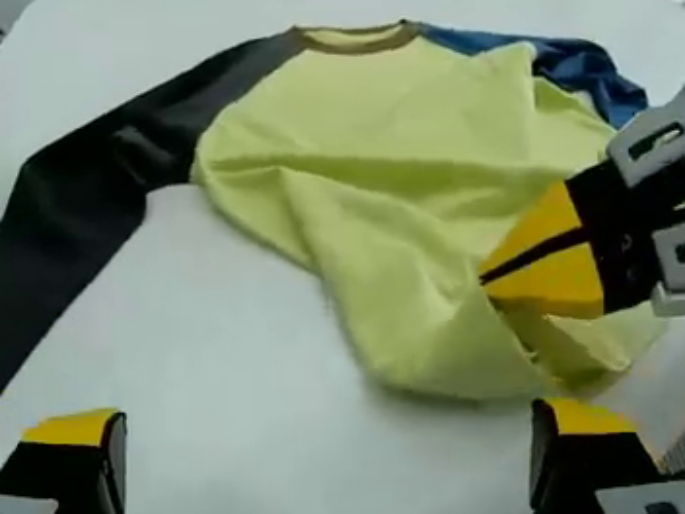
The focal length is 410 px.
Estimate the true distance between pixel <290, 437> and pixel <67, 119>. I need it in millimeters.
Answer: 330 millimeters
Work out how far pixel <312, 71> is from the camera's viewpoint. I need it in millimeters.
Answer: 324 millimeters
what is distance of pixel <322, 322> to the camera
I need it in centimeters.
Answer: 20.1 centimeters
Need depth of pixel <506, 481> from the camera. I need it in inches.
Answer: 6.2 inches
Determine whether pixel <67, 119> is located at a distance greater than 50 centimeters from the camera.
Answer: no
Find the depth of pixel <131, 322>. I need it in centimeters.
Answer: 19.4 centimeters
